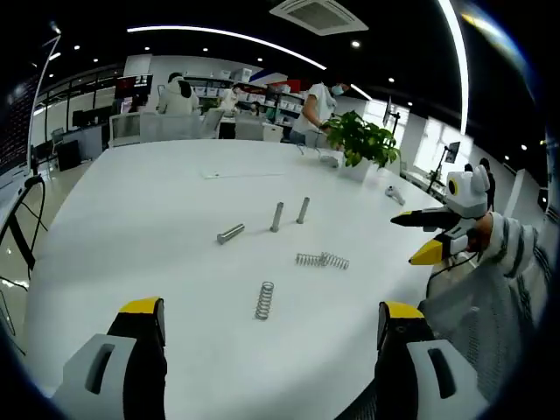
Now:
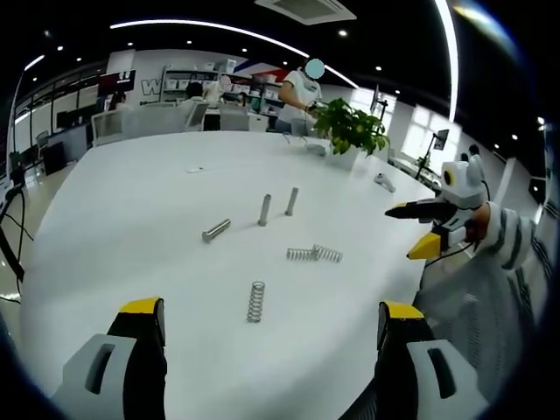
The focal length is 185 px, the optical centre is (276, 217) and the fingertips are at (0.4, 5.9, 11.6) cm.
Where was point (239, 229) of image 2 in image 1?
[252, 234]
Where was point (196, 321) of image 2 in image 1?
[204, 318]
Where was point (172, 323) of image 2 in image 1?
[178, 321]
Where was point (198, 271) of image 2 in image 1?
[209, 271]
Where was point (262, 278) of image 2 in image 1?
[271, 279]
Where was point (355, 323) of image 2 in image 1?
[360, 329]
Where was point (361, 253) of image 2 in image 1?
[368, 261]
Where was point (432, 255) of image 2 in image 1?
[434, 261]
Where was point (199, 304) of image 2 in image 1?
[208, 303]
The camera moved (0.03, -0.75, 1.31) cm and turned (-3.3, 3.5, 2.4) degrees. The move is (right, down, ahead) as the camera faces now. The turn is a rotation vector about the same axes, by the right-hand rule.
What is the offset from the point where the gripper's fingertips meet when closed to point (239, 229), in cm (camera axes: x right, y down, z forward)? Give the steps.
Same point in image 1: (252, 234)
Lens distortion: small
Without the rotation = (252, 234) rotated by (3.3, -3.5, -2.4) degrees = (241, 225)
Disparity in y = 225 - 229 = -4 px, too small to triangulate
Depth by eye ~ 31.4 cm
Right of the camera = (x - centre x) * depth / focal length = (239 - 276) * 31.4 / 185 = -6.3 cm
Down from the camera = (y - centre y) * depth / focal length = (229 - 217) * 31.4 / 185 = 2.0 cm
From the fingertips = (right, down, depth) - fingertips = (-6.3, 2.0, 31.4) - (0.4, 5.9, 11.6) = (-6.7, -3.9, 19.8) cm
Between the fingers? no
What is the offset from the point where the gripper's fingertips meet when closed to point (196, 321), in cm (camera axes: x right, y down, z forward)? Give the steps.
Same point in image 1: (204, 318)
Lens distortion: too large to triangulate
Depth by eye ~ 16.7 cm
Right of the camera ~ -8.7 cm
Down from the camera ~ 11.4 cm
From the fingertips = (right, down, depth) - fingertips = (-8.7, 11.4, 16.7) - (0.4, 5.9, 11.6) = (-9.1, 5.5, 5.1) cm
Between the fingers? no
